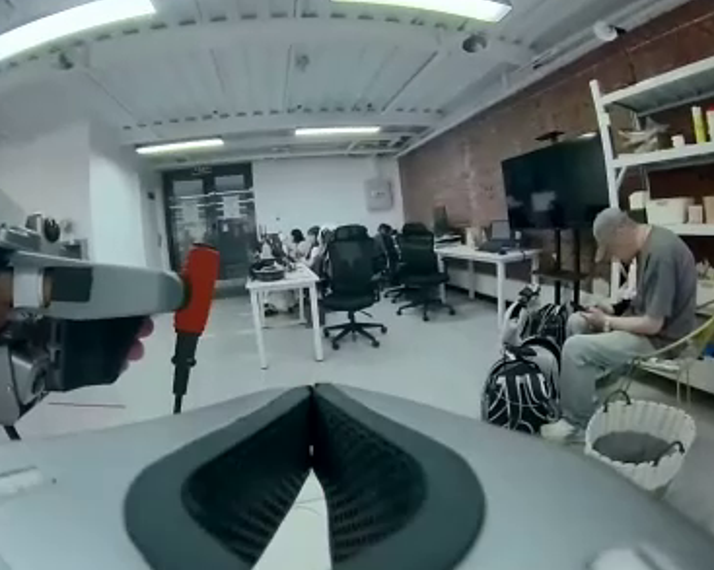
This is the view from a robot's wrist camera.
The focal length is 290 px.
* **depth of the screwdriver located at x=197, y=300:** 170 mm.
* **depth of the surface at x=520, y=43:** 2312 mm.
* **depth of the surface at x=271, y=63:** 2375 mm.
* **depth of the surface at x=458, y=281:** 4488 mm.
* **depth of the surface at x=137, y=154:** 3708 mm.
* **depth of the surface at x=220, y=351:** 2944 mm.
